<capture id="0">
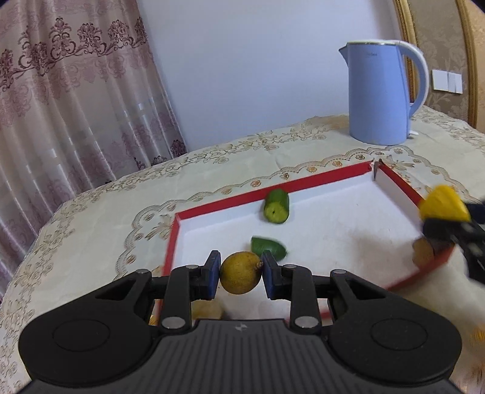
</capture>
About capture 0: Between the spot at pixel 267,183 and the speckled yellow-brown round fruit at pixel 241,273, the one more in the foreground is the speckled yellow-brown round fruit at pixel 241,273.
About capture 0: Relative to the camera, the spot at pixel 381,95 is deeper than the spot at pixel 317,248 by 12cm.
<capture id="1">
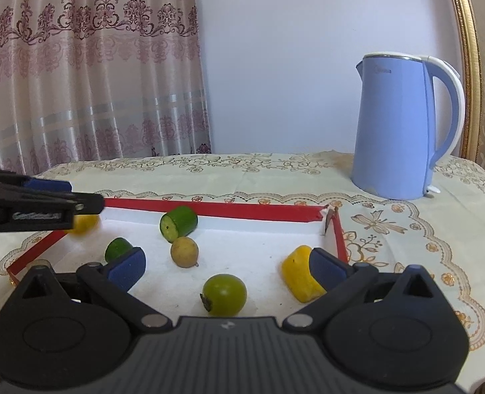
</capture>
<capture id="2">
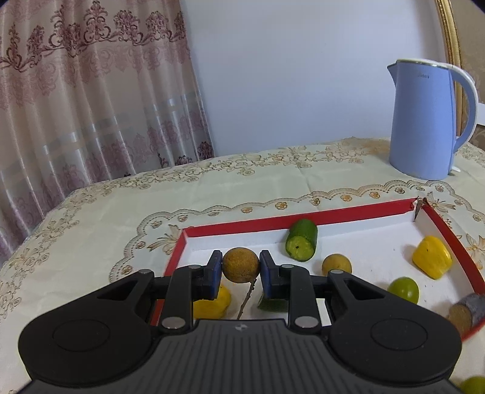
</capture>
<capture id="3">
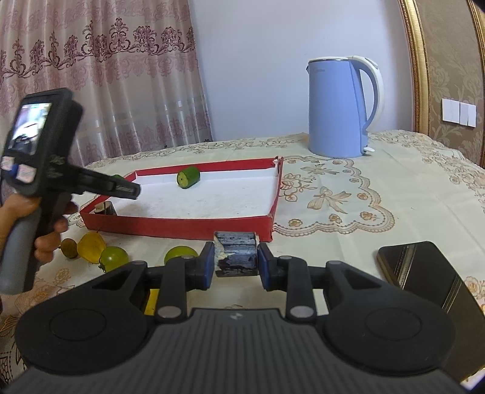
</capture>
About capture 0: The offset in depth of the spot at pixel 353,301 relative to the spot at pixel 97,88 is -70cm.
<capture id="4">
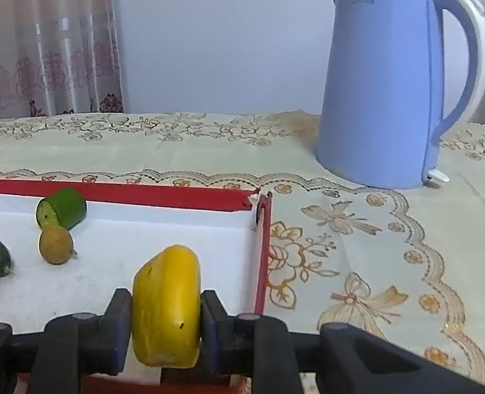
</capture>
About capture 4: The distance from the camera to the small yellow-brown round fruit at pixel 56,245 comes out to 27cm.
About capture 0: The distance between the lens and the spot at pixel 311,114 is 111cm.
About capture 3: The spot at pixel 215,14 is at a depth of 110cm.
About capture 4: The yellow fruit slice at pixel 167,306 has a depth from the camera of 12cm.
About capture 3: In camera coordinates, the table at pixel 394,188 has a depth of 31cm.
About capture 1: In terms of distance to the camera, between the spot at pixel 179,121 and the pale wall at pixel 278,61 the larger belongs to the spot at pixel 179,121.
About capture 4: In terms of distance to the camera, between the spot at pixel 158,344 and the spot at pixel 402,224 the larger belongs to the spot at pixel 402,224.
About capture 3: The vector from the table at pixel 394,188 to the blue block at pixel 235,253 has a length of 32cm.
